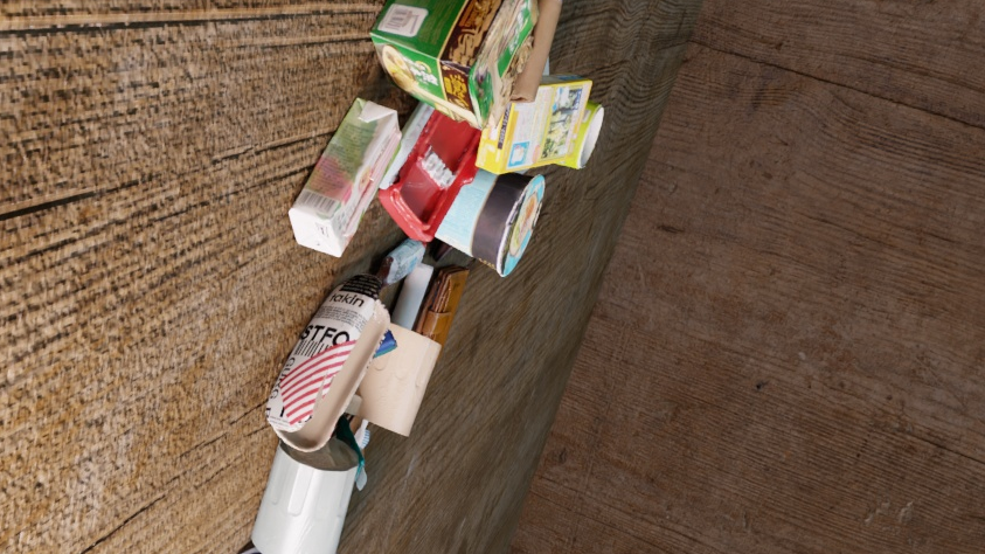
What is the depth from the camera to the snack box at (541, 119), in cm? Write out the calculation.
Edge pixels: (480, 137), (581, 137)
True span parallel to the image plane: about 10.0 cm
Apparent span = 581 - 480 = 101 px
Focal length: about 1070 px
Depth = focal length * true span / apparent span = 1070 * 10.0 / 101 = 105.9 cm
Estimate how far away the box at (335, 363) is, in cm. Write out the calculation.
Edge pixels: (375, 276), (283, 441)
True span parallel to the image plane: about 17.1 cm
Apparent span = sqrt((375 - 283)^2 + (441 - 276)^2) = 189 px
Depth = focal length * true span / apparent span = 1070 * 17.1 / 189 = 96.8 cm
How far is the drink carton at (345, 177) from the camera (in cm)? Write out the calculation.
Edge pixels: (386, 106), (306, 247)
True span parallel to the image plane: about 13.1 cm
Apparent span = sqrt((386 - 306)^2 + (247 - 106)^2) = 162 px
Depth = focal length * true span / apparent span = 1070 * 13.1 / 162 = 86.5 cm
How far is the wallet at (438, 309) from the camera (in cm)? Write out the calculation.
Edge pixels: (456, 265), (430, 340)
True span parallel to the image plane: about 9.9 cm
Apparent span = sqrt((456 - 430)^2 + (340 - 265)^2) = 79 px
Depth = focal length * true span / apparent span = 1070 * 9.9 / 79 = 134.1 cm
